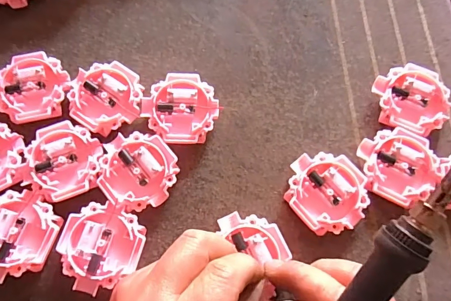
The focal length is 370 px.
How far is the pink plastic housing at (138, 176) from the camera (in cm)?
25.7
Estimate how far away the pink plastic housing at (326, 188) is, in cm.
25.5
